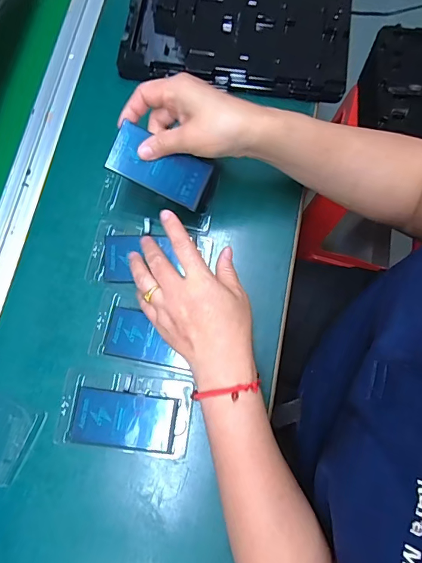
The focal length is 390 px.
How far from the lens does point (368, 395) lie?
26.9cm

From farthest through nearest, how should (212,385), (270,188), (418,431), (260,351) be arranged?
(270,188) → (260,351) → (212,385) → (418,431)

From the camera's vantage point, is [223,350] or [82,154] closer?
[223,350]

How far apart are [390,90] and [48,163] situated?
1.809 feet

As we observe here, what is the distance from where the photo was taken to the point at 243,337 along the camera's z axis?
338mm

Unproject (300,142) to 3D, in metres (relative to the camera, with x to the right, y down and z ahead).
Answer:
(0.083, -0.128, 0.361)

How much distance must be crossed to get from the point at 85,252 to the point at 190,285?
0.519 ft

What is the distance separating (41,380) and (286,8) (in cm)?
53.6

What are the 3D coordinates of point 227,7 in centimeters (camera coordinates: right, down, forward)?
(2.2, -35.0, 50.3)

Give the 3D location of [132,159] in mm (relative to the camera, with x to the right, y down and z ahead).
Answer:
(-77, -120, 385)

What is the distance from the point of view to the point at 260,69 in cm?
48.5

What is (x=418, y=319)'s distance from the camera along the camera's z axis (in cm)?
26.0

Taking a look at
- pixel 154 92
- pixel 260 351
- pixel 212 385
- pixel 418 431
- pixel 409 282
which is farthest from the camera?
pixel 260 351

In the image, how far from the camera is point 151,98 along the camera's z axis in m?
0.36

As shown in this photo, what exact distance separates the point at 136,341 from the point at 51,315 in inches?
3.84

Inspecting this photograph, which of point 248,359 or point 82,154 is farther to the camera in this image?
point 82,154

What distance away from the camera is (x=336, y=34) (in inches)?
19.19

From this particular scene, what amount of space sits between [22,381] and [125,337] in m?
0.11

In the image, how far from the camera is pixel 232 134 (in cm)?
34.9

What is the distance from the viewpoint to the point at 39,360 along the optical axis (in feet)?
1.31

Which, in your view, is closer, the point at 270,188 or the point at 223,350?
the point at 223,350

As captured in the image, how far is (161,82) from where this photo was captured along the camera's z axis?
1.163 ft

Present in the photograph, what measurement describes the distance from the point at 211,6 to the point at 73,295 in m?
0.41
